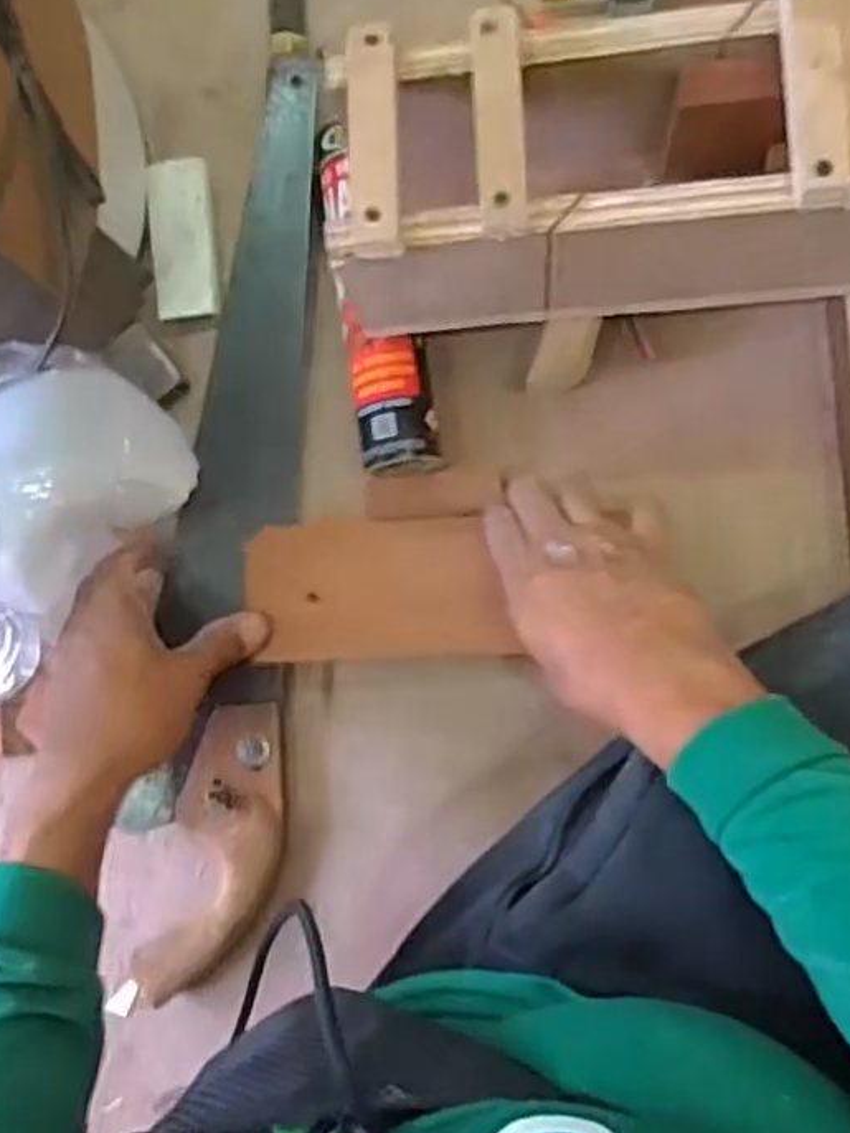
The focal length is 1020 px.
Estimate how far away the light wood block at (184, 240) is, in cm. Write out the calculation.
Edges: (175, 158), (191, 323)
Actual size ~ 10.7 cm
Apparent size = sqrt((191 - 175)**2 + (323 - 158)**2) = 166 px
Distance = focal length * actual size / apparent size = 1020 * 10.7 / 166 = 65.7 cm
